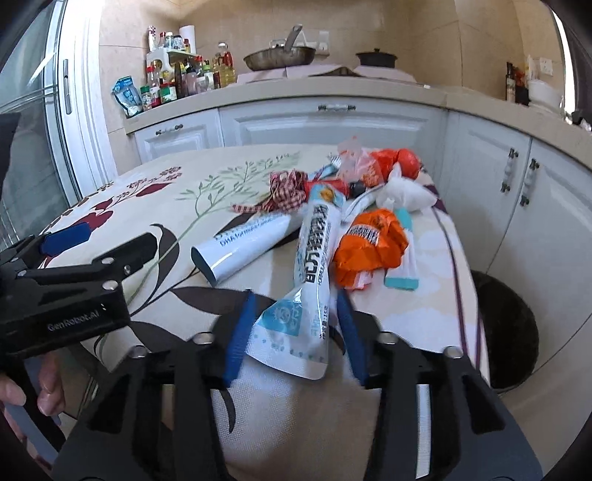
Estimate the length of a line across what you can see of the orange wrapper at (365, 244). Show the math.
Actual span ≈ 3.3 cm
Edge pixels: (354, 220), (376, 269)
Span in the image = sqrt((376 - 354)^2 + (269 - 220)^2) = 54 px
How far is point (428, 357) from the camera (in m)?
0.067
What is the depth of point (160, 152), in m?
0.716
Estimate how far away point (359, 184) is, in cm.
23.5
